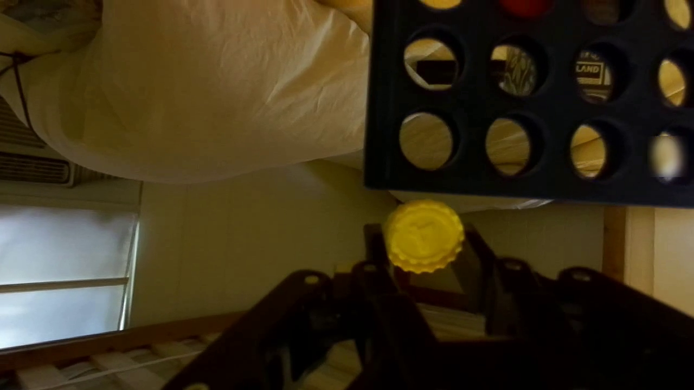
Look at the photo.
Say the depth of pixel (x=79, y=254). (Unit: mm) 1046 mm
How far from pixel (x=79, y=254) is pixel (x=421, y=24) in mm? 1177 mm
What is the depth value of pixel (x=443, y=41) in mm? 164 mm
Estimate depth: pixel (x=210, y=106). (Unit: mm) 410 mm
